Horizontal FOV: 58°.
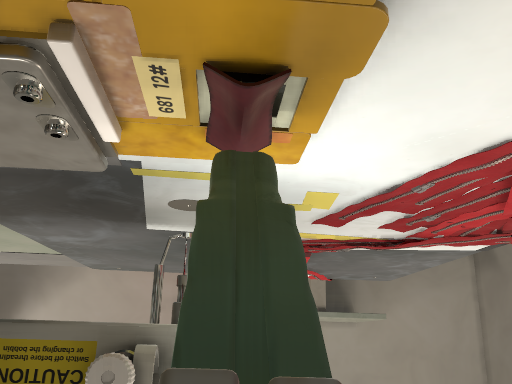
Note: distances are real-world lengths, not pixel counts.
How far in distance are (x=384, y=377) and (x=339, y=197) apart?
3.582 m

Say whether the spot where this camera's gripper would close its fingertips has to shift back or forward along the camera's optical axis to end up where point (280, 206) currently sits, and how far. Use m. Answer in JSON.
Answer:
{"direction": "back", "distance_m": 0.039}

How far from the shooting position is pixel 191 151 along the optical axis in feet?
0.698

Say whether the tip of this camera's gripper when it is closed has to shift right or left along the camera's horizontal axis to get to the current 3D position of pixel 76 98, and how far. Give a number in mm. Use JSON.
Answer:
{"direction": "left", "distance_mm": 58}

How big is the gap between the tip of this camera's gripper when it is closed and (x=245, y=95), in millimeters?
33

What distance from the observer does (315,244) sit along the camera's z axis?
0.477 m

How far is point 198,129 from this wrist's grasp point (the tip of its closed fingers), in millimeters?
34

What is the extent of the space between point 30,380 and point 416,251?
1.271ft

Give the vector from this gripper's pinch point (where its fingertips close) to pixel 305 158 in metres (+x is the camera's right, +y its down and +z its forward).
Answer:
(0.032, -0.011, 0.086)

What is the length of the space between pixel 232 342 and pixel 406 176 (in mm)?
218

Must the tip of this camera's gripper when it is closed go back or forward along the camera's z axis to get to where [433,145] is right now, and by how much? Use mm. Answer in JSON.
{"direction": "forward", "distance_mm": 65}

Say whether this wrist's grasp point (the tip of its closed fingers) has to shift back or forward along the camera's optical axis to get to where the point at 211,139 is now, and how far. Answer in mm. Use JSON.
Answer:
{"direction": "forward", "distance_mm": 23}

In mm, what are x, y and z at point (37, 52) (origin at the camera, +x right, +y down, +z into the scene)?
(-63, -40, 135)

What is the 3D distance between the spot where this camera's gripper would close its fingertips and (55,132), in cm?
7.0

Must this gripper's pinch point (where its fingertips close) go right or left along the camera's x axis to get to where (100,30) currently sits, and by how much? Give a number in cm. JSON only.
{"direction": "left", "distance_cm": 3.8}

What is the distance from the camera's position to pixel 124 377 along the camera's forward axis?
22.6 cm

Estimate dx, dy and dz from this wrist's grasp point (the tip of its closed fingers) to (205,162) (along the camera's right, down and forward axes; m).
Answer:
(-0.023, -0.009, 0.093)

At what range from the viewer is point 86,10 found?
12.1 cm

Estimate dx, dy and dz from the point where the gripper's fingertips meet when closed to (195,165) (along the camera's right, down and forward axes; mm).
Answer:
(-30, -8, 102)

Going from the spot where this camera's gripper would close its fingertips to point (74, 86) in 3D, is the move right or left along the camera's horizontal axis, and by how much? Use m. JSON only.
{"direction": "left", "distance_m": 0.052}
